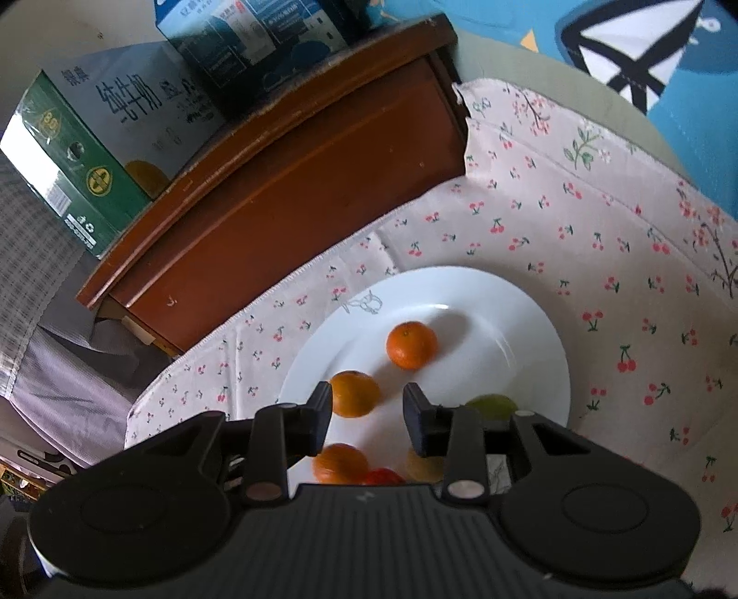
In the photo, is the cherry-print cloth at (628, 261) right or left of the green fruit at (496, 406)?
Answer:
right
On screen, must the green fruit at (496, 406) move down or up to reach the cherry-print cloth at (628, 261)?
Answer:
up
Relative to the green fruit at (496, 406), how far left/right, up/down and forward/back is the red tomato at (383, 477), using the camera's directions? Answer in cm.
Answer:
5.6 centimeters left, then 4.4 centimeters down, then 1.5 centimeters forward
